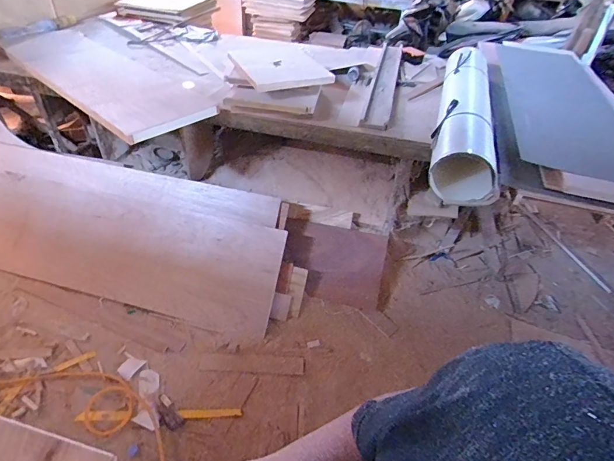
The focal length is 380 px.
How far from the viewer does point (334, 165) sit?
6.458 feet

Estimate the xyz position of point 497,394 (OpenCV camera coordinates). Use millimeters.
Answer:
(110, 95, 221)

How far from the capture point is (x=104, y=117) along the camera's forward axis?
1507 millimetres

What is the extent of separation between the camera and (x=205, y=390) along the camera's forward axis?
5.186 ft

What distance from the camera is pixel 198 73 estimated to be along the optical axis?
2.084 metres

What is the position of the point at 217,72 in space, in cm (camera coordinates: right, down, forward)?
(-49.8, -88.7, 207.7)

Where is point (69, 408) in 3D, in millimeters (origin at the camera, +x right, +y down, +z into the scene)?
(-947, 709, 1479)

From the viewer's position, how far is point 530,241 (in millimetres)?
2520

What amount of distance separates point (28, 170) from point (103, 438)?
1.440 m

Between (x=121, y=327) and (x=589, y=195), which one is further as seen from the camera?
(x=121, y=327)

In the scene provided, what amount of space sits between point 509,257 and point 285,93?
171.0 centimetres

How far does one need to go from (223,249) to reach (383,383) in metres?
0.921

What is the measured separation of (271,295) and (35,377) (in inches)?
41.48

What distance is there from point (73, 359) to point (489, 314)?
200.6 cm

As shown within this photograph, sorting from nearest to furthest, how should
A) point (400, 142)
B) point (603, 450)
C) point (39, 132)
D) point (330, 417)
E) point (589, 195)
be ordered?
1. point (603, 450)
2. point (589, 195)
3. point (330, 417)
4. point (400, 142)
5. point (39, 132)

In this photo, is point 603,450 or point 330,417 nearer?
point 603,450

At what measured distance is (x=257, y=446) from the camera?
1.478 metres

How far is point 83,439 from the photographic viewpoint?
1401 mm

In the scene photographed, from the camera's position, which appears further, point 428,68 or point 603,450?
point 428,68

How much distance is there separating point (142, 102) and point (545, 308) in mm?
2362

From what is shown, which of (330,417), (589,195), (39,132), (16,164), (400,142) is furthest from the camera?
(39,132)

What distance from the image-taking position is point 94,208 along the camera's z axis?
1.817 m

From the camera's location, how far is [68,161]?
1952 millimetres
